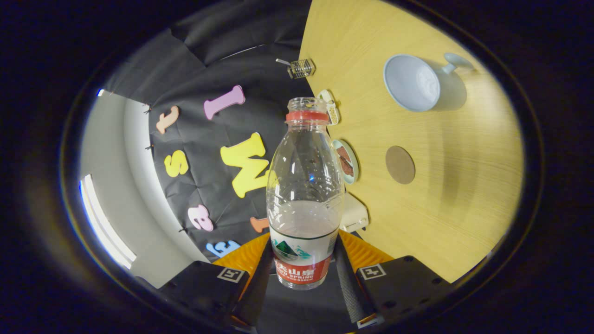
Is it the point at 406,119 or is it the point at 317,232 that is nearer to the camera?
the point at 317,232

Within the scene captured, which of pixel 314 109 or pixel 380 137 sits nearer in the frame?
pixel 314 109

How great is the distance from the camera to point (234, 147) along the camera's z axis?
0.81 meters

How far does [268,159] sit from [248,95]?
1.528 feet

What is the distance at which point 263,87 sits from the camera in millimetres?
736

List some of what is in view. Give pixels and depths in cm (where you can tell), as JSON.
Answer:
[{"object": "clear plastic bottle", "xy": [304, 185]}, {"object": "wooden table", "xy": [464, 208]}, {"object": "white cup", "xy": [413, 83]}, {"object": "round brown coaster", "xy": [400, 164], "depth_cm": 32.4}, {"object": "cream block", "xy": [355, 214], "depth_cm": 53.5}, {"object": "small round dish", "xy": [347, 161]}]

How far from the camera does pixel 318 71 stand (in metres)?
0.48

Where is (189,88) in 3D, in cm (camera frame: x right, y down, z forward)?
(-83.2, -72.5, 71.4)

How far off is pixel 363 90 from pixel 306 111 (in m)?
0.35

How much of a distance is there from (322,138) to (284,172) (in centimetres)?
3.6

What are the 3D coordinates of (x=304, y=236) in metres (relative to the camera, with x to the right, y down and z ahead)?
(0.002, 0.050, 0.096)

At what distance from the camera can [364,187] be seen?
0.60m

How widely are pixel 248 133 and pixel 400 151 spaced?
2.463ft

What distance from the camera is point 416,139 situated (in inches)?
9.39

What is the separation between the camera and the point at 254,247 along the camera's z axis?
4.24 inches

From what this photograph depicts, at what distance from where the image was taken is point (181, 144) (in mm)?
831

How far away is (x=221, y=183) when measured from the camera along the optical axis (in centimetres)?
87.3

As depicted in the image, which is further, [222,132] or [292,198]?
[222,132]
